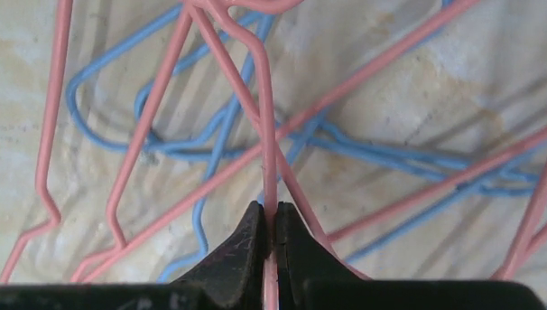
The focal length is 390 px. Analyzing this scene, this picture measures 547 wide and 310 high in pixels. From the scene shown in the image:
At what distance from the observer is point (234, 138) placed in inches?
6.45

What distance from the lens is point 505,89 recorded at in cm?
13.6

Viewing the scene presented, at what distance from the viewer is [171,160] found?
17.5 centimetres

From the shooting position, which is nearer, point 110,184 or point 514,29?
point 514,29

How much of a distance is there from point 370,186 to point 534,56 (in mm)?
75

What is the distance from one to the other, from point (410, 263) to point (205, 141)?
10.7 cm

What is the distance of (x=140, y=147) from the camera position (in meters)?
0.174

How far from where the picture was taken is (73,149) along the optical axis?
0.182 m

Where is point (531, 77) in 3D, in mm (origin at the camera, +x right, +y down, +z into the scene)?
(90, -27, 133)

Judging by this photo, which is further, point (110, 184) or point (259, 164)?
point (110, 184)

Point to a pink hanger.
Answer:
(264, 107)

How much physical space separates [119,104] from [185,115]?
0.029m

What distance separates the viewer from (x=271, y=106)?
129 millimetres

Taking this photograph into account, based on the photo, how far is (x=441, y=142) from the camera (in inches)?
5.87

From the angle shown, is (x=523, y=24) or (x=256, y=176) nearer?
(x=523, y=24)

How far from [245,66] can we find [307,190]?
59 millimetres

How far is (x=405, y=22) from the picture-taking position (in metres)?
0.133

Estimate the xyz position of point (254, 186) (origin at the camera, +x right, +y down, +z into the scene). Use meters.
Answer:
(-0.008, 0.014, 0.173)
